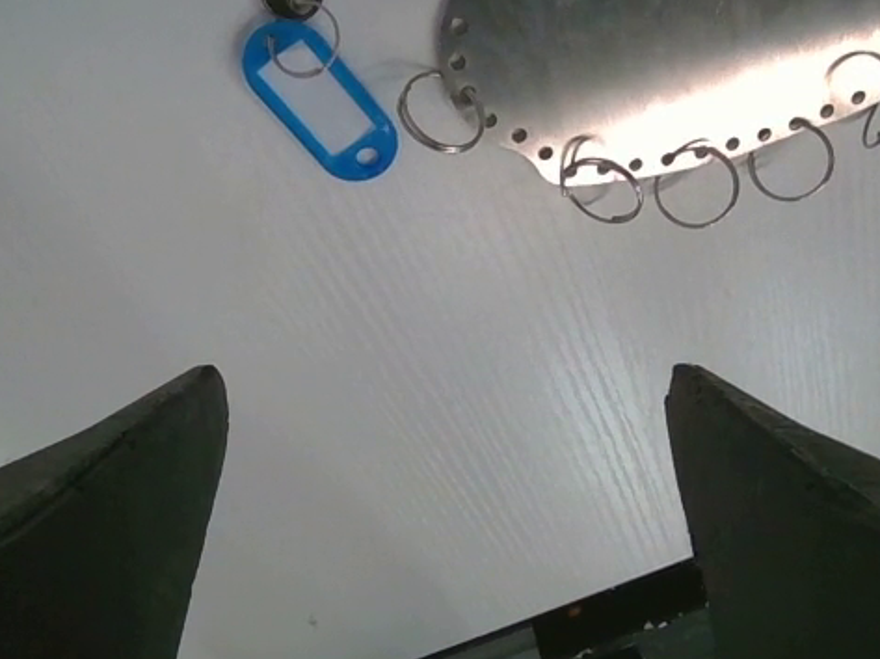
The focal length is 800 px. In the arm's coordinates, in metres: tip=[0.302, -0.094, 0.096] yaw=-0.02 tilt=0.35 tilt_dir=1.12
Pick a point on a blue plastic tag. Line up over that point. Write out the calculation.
Blue plastic tag: pixel (365, 157)
Spot straight below the gripper: (400, 184)
Gap right in the image ≈ -0.009 m
Gap up in the image ≈ 0.009 m
Image right, in the arm's axes = (cos(yaw), sin(yaw)) = (cos(-0.02), sin(-0.02)) = (1.000, -0.020)
Image up, in the arm's axes = (-sin(yaw), cos(yaw)) = (0.020, 1.000)
Move = gap right × image right + gap up × image up = -0.009 × (1.000, -0.020) + 0.009 × (0.020, 1.000) = (-0.009, 0.009) m
New position = tip + move = (0.302, -0.094) + (-0.009, 0.009) = (0.293, -0.085) m
Distance to move = √((-0.009)² + 0.009²) = 0.013 m
Lined up to begin with (within 0.02 m)? 0.013 < 0.02, so yes
